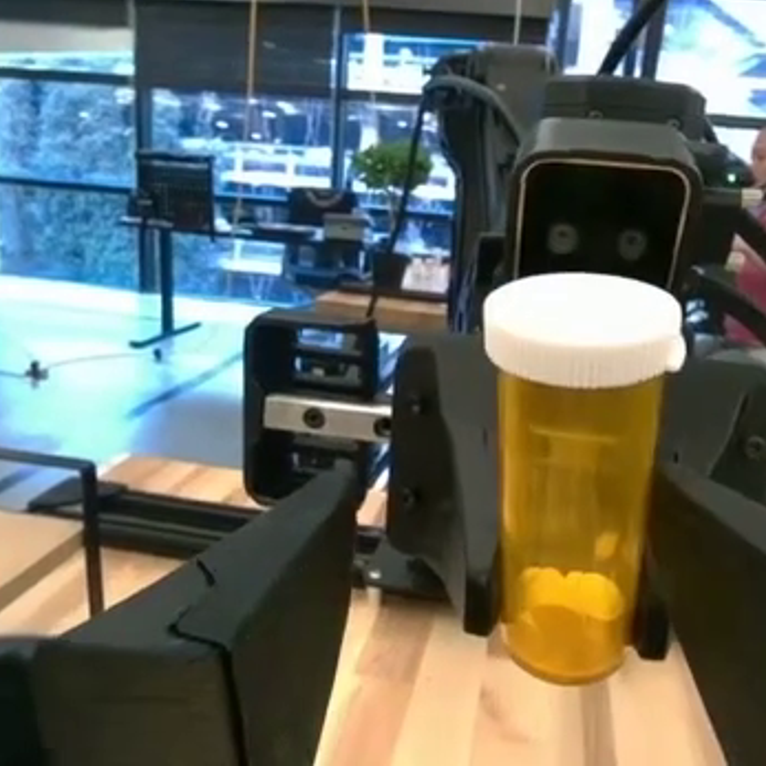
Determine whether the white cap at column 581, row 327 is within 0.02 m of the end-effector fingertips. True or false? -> False
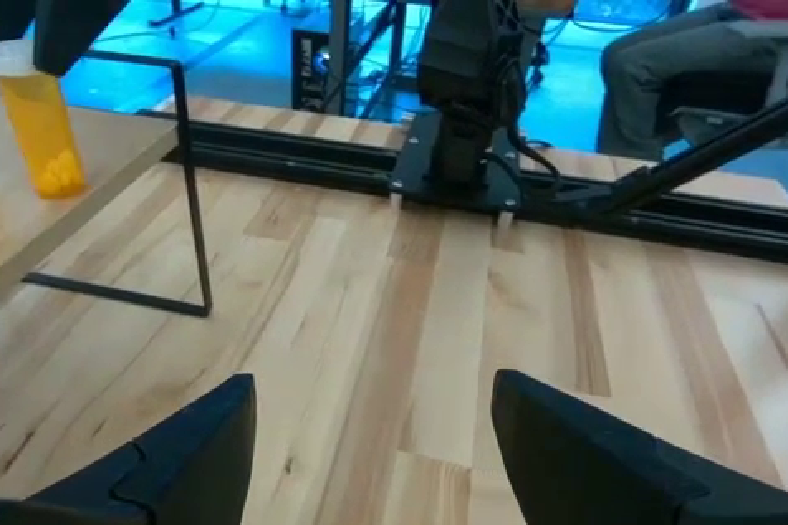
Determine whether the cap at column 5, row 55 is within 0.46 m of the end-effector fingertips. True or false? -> True
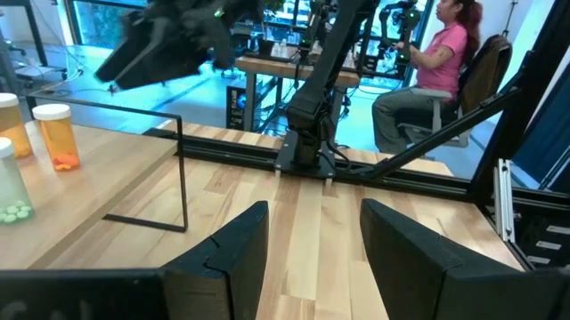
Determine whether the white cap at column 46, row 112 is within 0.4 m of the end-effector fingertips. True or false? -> True
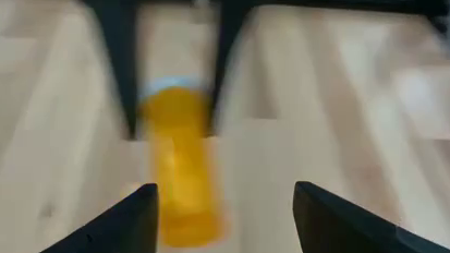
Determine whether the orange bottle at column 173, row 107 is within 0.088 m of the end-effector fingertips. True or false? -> True
